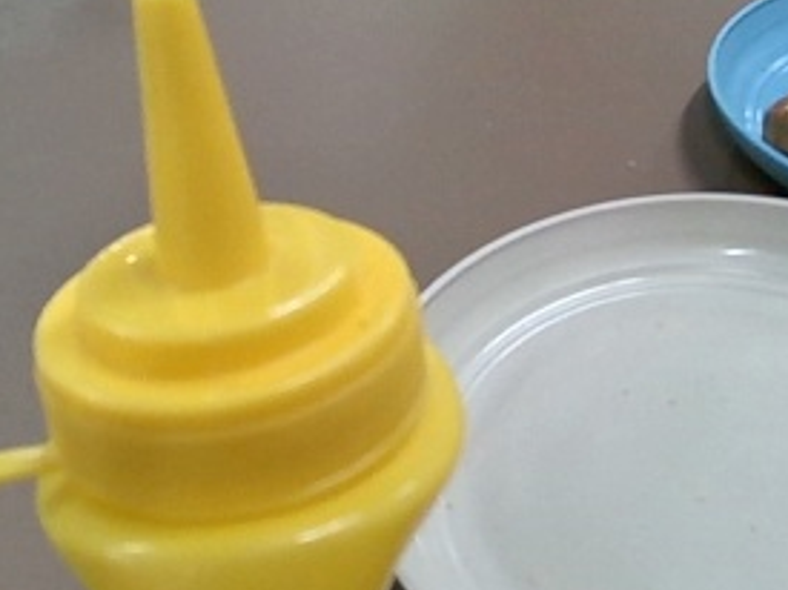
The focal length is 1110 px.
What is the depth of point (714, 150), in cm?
43.9
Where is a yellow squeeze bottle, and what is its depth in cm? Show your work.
Pixel: (247, 388)
Opposite edges: (42, 402), (423, 510)
Span in pixels = √((423 − 42)² + (510 − 402)²) = 396 px
Physical span ≈ 3.7 cm
Depth = focal length × physical span ÷ span in pixels = 1110 × 3.7 ÷ 396 = 10.4 cm
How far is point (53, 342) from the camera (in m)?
0.103
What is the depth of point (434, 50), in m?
0.528
